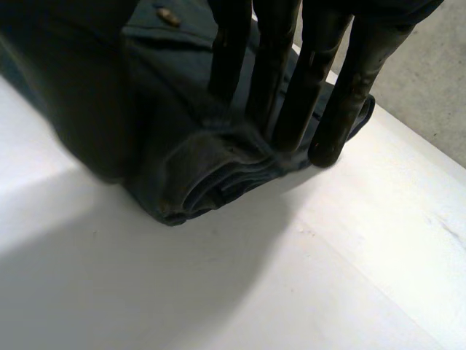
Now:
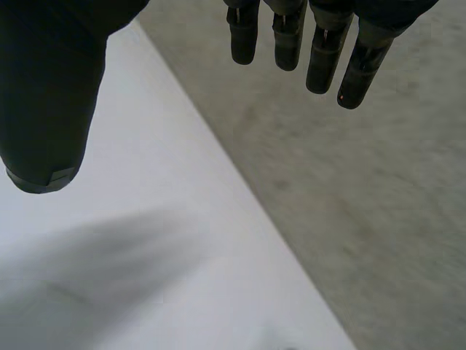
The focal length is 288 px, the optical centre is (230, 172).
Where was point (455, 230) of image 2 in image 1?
out of view
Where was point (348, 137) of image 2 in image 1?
out of view
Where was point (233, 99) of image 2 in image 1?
out of view
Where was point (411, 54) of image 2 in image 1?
out of view
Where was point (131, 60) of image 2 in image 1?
out of view
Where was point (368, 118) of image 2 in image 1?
out of view
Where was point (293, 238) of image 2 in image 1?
[407, 113]
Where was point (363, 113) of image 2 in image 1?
out of view
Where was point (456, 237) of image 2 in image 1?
out of view
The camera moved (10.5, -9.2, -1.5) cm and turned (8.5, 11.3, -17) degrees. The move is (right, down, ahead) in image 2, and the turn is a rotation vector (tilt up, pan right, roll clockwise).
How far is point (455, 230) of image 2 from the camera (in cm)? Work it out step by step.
In image 1: out of view, so can't triangulate
Depth by eye ≈ 54.1 cm
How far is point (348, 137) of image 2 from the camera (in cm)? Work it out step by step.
In image 1: out of view, so can't triangulate
Depth by eye ≈ 61.4 cm
